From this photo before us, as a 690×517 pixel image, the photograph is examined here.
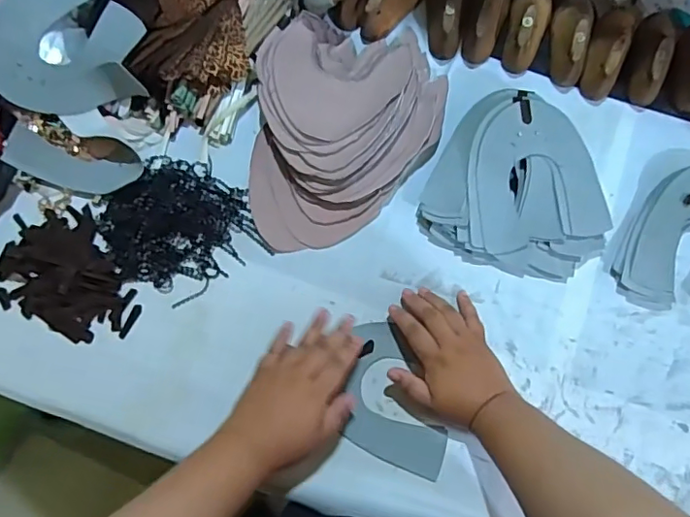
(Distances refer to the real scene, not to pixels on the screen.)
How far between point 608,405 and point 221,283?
1.490 feet

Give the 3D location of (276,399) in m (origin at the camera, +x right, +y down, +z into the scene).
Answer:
(-0.063, 0.129, 0.499)

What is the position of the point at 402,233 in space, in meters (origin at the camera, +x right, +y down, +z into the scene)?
(0.068, -0.030, 0.636)

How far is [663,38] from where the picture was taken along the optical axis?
62.9 cm

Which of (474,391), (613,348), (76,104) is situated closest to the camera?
(474,391)

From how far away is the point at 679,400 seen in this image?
0.578 meters

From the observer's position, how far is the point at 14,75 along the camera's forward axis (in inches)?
25.02

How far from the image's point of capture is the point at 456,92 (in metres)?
0.682

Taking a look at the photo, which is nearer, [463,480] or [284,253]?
[463,480]

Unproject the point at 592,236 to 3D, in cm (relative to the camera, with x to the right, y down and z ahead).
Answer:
(28.7, -2.6, 61.0)

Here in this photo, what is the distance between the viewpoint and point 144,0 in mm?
656

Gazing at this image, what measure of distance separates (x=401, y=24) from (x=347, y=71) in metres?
0.118

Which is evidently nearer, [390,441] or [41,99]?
[390,441]

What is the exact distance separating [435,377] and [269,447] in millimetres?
176

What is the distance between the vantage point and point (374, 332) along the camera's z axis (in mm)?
606

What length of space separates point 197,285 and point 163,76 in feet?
0.804

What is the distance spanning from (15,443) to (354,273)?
1.089 m

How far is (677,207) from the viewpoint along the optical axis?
1.995 feet

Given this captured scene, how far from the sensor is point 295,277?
2.067ft

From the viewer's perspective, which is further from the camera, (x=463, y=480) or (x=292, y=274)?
(x=292, y=274)

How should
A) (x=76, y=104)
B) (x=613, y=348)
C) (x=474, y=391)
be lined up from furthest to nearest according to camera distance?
(x=76, y=104), (x=613, y=348), (x=474, y=391)

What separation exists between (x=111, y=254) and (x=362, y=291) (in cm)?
28.9

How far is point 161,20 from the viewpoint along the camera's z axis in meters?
0.650
